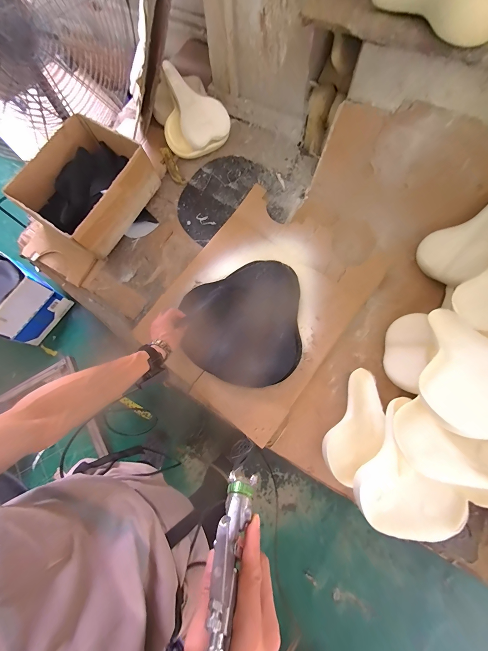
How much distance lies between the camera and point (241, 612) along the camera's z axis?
22.7 cm

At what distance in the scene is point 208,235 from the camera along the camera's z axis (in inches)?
32.14

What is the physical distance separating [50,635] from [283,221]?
894 millimetres

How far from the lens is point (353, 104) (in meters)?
0.642

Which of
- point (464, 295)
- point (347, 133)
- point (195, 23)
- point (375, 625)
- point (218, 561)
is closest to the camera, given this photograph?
point (218, 561)

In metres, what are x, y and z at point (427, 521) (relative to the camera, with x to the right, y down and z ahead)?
(0.350, 0.374, 0.493)

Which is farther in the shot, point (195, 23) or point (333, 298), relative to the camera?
point (195, 23)

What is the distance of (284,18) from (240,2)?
0.405 ft

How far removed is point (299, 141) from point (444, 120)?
41.8 centimetres

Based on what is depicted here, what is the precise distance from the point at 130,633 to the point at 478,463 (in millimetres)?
554

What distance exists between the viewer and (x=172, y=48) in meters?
1.094

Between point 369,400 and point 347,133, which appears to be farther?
point 347,133

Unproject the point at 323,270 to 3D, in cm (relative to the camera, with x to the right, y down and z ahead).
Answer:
(23.3, -16.1, 75.6)

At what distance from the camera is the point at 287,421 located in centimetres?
65.9

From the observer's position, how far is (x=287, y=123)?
872mm

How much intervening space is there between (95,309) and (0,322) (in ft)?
3.031

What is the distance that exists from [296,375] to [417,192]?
0.603 m

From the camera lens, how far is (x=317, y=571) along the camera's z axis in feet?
3.940

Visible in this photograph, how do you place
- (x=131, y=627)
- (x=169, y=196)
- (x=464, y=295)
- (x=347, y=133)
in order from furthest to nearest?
(x=169, y=196) > (x=347, y=133) > (x=464, y=295) > (x=131, y=627)

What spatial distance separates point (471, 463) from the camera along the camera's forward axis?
0.452 m

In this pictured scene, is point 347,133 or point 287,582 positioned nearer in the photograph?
point 347,133

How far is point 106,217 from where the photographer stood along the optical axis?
0.716 metres

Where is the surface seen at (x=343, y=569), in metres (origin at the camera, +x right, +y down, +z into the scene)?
(0.454, 1.115, 1.181)
